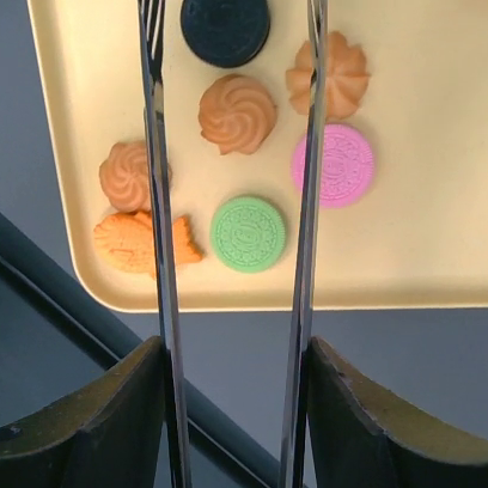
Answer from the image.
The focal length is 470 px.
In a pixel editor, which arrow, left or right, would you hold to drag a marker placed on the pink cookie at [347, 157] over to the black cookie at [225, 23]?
left
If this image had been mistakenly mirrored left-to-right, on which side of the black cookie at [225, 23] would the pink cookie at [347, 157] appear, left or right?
left
